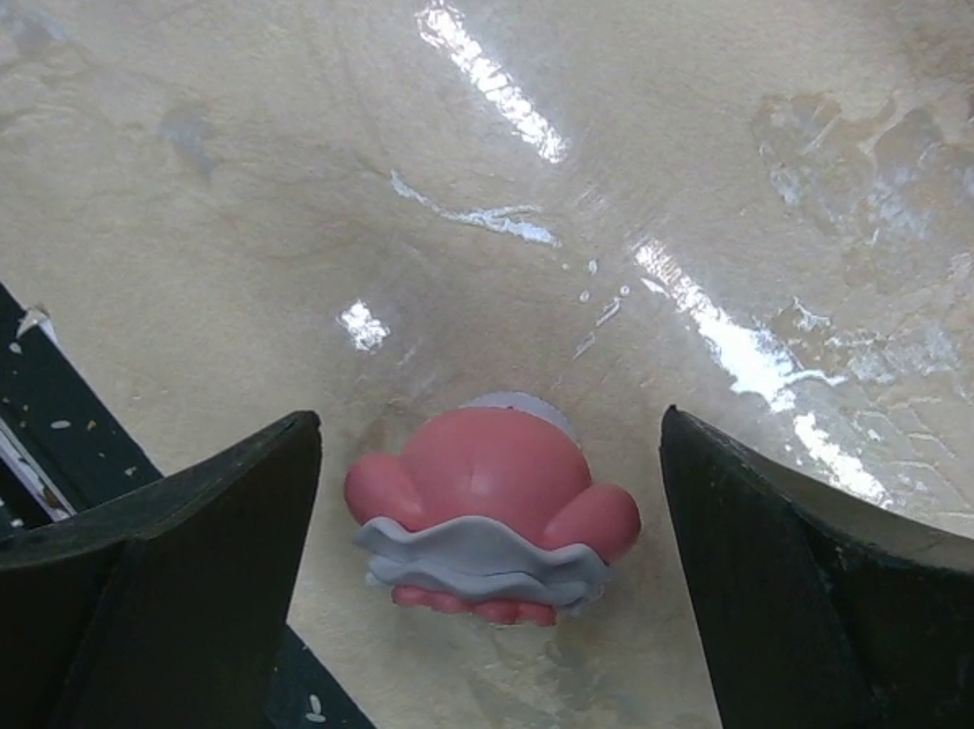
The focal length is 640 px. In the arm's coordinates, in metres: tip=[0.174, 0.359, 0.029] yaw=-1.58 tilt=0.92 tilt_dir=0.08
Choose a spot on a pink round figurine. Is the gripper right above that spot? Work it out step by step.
Pink round figurine: pixel (489, 521)
Where the gripper would land: (487, 425)
Offset right in the image ≈ 0.006 m
Offset up in the image ≈ -0.012 m
Image right, in the arm's axes = (cos(yaw), sin(yaw)) = (cos(-1.58), sin(-1.58)) = (-0.009, -1.000)
Image up, in the arm's axes = (-sin(yaw), cos(yaw)) = (1.000, -0.009)
Move = offset right · image right + offset up · image up = 0.006 · (-0.009, -1.000) + (-0.012) · (1.000, -0.009) = (-0.012, -0.006) m
Goal = tip + move = (0.174, 0.359) + (-0.012, -0.006) = (0.162, 0.353) m
Distance to move = √((-0.012)² + (-0.006)²) = 0.013 m
Lined up (within 0.02 m)? 0.013 < 0.02, so yes
